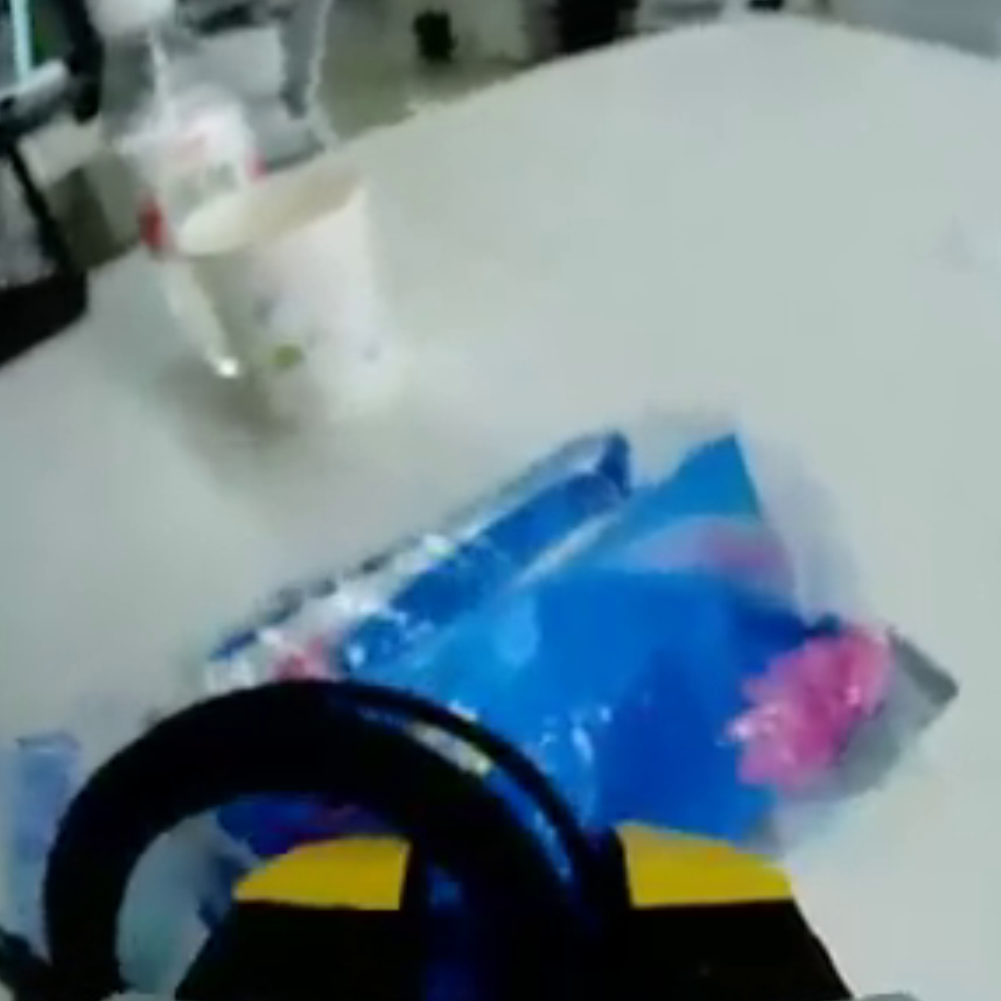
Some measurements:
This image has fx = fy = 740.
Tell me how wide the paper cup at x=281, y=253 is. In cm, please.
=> 5.2 centimeters
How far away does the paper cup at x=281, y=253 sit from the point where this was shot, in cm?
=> 20.9 centimeters
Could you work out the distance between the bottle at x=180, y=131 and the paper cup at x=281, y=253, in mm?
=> 80 millimeters
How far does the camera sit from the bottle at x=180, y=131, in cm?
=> 22.9 centimeters
